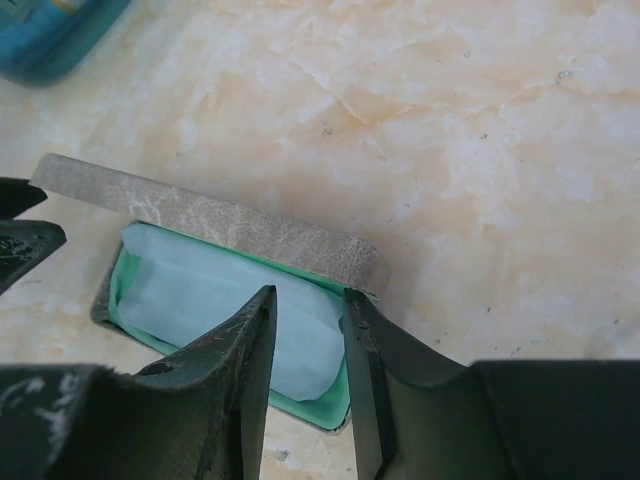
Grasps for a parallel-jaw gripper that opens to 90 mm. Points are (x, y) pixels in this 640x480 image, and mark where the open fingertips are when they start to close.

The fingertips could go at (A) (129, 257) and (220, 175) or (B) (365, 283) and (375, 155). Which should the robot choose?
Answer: A

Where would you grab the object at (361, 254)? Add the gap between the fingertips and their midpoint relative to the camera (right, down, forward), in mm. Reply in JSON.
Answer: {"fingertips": [[197, 270], [228, 187]], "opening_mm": 39, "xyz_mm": [-48, -7, 175]}

